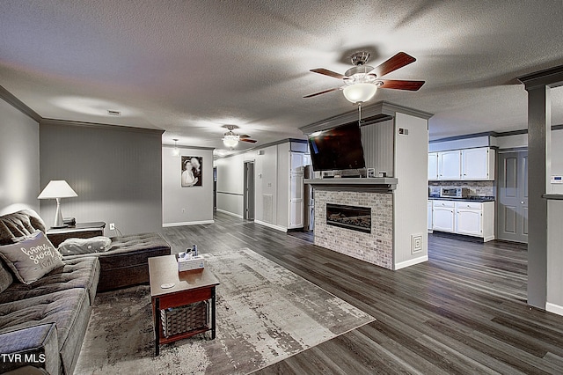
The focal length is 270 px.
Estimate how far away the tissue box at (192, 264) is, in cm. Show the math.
Edges: (177, 265), (204, 263)
Actual size ≈ 25.8 cm
Size in pixels = sqrt((204 - 177)^2 + (265 - 263)^2) = 27 px
Depth = focal length * actual size / size in pixels = 270 * 25.8 / 27 = 258.0 cm
